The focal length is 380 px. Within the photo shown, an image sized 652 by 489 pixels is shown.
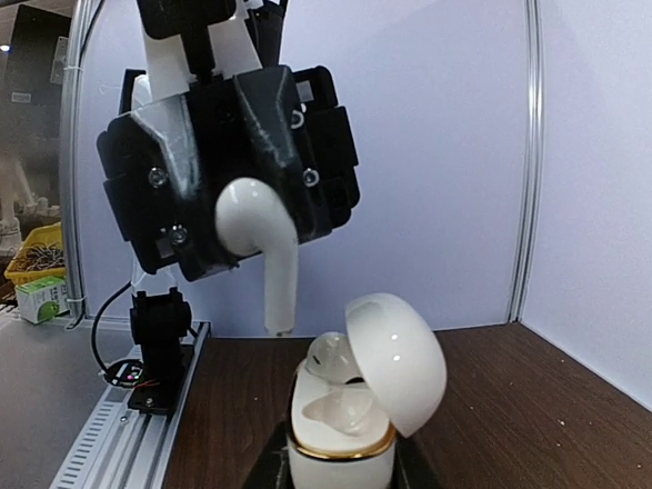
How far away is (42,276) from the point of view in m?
0.747

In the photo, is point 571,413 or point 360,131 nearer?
point 571,413

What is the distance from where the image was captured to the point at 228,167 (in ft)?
0.449

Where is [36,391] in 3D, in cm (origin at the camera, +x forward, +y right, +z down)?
(42.3, -43.9, 22.4)

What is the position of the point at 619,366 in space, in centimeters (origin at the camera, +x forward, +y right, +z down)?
(52.2, 53.8, 22.8)

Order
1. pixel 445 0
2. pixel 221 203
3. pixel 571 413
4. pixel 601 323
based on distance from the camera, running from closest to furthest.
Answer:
pixel 221 203 → pixel 571 413 → pixel 601 323 → pixel 445 0

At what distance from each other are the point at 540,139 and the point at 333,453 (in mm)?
906

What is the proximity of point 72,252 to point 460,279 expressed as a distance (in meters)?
0.850

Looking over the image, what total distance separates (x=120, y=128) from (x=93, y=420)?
0.460 m

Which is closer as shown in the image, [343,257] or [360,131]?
[360,131]

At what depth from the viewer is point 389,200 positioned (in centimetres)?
75.8

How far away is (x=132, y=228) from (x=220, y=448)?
365 millimetres

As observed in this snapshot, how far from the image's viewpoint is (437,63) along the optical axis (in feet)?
2.338

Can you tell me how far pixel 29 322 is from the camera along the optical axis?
2.061 ft

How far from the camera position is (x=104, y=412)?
419 millimetres

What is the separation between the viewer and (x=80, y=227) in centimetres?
66.5

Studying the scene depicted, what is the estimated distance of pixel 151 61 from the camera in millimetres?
129

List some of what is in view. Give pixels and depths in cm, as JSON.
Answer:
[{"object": "open case", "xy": [339, 435], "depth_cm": 6.6}]
